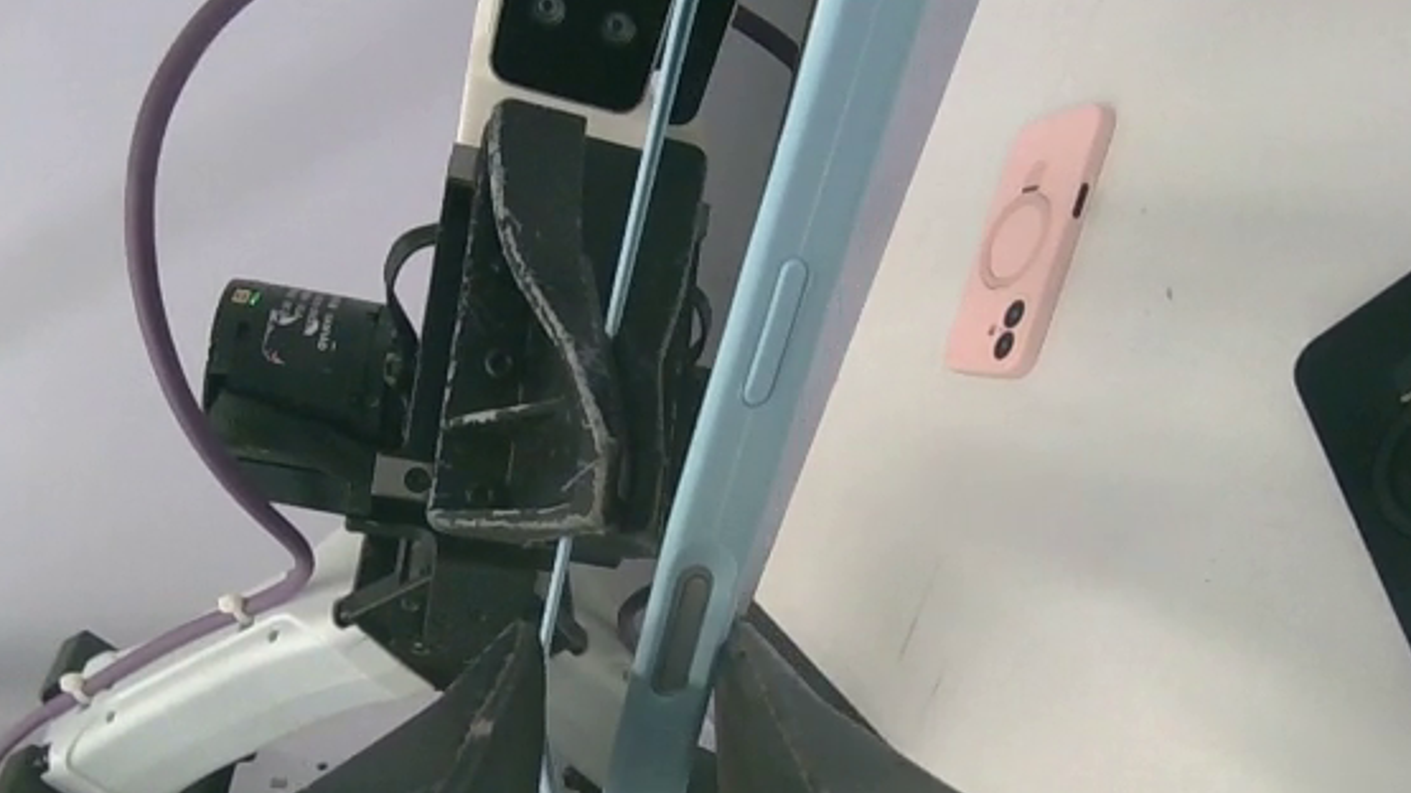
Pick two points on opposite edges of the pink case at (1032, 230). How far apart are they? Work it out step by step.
Actual size ~ 15.1 cm
Edge pixels: (985, 374), (1071, 111)
Apparent size = sqrt((1071 - 985)**2 + (374 - 111)**2) = 277 px
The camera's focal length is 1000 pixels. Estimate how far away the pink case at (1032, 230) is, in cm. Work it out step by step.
Depth = focal length * actual size / apparent size = 1000 * 15.1 / 277 = 54.5 cm
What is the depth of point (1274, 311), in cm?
39.6
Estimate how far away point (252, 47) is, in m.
0.65
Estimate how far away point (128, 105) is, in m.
0.64
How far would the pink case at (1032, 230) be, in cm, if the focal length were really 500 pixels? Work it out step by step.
Depth = focal length * actual size / apparent size = 500 * 15.1 / 277 = 27.3 cm
